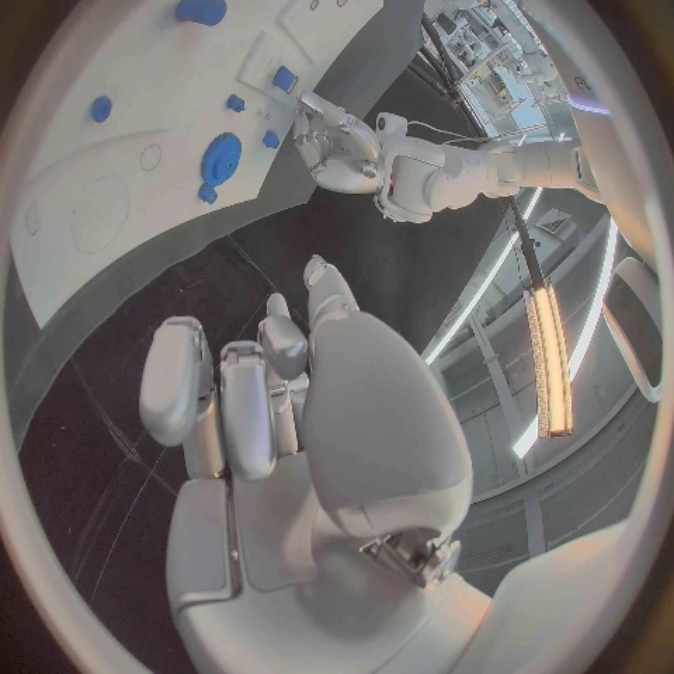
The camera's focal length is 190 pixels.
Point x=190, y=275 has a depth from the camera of 57.7 cm.
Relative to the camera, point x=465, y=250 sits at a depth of 109.9 cm.
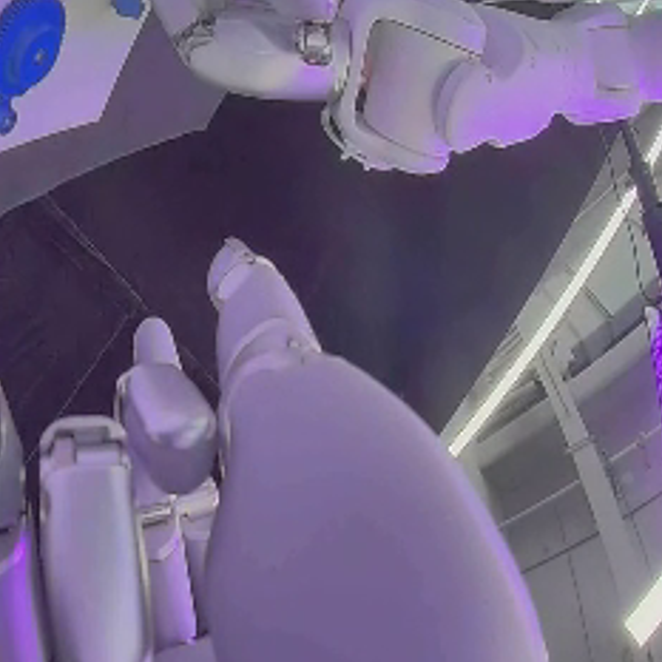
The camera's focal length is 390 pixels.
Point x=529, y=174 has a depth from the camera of 125.7 cm.
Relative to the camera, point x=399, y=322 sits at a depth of 127.3 cm.
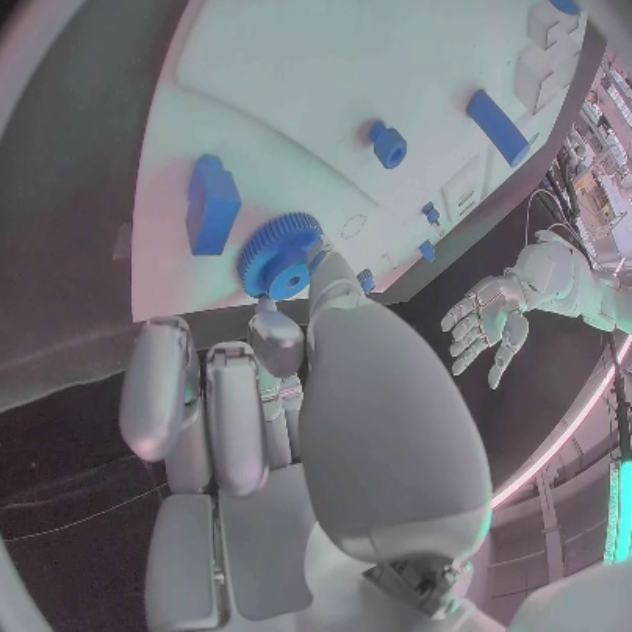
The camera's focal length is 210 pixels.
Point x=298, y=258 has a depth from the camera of 12.2 cm.
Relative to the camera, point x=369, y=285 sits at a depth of 25.4 cm.
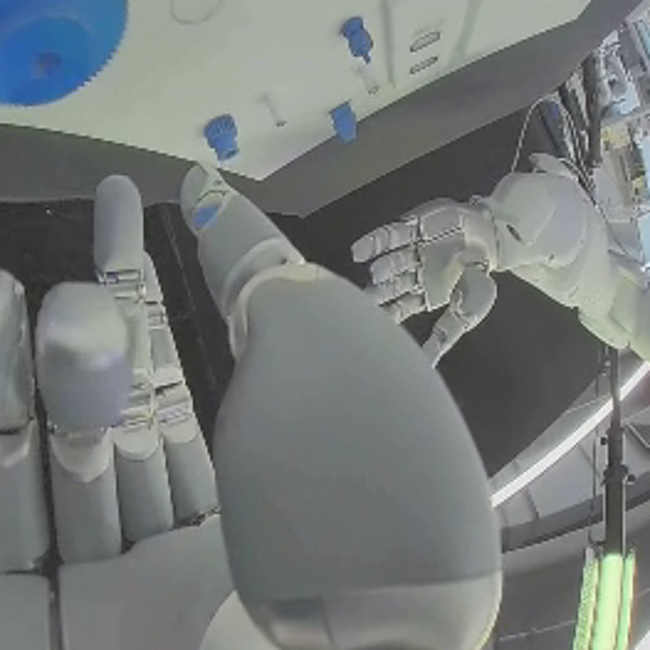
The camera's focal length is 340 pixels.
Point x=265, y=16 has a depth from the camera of 13.4 cm.
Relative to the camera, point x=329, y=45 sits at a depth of 18.3 cm.
